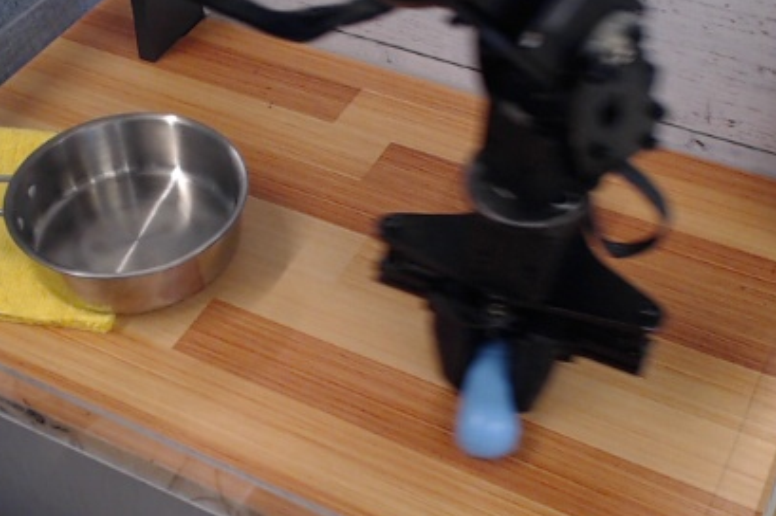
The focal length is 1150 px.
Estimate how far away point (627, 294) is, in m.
0.389
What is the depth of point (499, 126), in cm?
34.3
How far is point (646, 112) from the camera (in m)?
0.335
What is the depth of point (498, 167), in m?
0.355
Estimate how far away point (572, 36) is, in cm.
27.9
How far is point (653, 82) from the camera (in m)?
0.345
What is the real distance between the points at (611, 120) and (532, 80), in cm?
2.6
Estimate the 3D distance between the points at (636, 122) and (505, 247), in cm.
6.2
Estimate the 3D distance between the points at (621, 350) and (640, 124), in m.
0.092
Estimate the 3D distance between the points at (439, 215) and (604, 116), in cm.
10.3
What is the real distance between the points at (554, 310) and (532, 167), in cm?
6.5
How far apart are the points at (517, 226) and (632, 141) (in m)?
0.043
